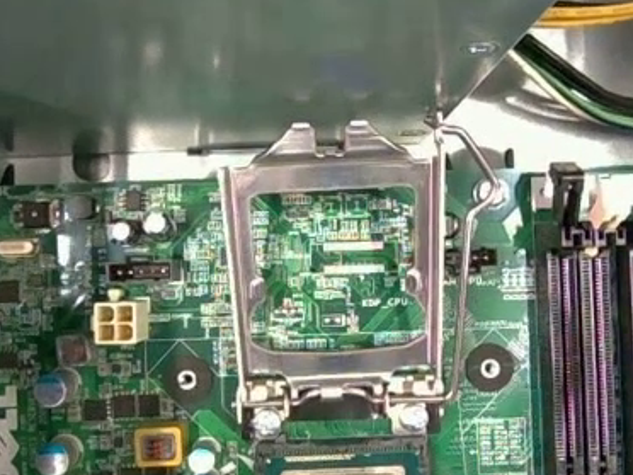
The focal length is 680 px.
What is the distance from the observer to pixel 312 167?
0.144 metres

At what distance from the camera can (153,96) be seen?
4.80 inches

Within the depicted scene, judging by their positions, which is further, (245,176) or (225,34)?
(245,176)

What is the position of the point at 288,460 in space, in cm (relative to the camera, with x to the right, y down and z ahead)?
(-0.7, 5.4, 16.1)

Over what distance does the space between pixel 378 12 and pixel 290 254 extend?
0.089m

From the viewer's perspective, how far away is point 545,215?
16.8cm

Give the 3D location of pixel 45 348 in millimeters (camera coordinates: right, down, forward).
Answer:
(-68, 28, 166)

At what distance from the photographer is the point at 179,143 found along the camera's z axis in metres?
0.164

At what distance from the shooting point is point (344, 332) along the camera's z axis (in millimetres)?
168

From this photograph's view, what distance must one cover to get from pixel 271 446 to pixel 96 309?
0.053m

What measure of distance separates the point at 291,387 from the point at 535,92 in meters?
0.100

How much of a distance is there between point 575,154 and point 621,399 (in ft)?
0.211

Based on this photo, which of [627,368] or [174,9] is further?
[627,368]

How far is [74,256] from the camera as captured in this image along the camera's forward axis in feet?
0.547

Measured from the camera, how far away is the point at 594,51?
0.599ft

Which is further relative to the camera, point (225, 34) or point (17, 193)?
point (17, 193)

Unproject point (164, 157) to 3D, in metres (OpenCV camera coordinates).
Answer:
(-0.039, -0.021, 0.174)

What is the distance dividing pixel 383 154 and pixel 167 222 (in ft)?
0.177

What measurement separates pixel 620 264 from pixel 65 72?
134 millimetres

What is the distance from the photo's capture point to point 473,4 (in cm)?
8.6

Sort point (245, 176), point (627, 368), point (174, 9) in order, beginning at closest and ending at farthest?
point (174, 9) → point (245, 176) → point (627, 368)

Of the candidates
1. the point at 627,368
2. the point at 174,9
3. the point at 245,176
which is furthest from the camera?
the point at 627,368

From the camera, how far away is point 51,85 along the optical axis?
0.113 metres
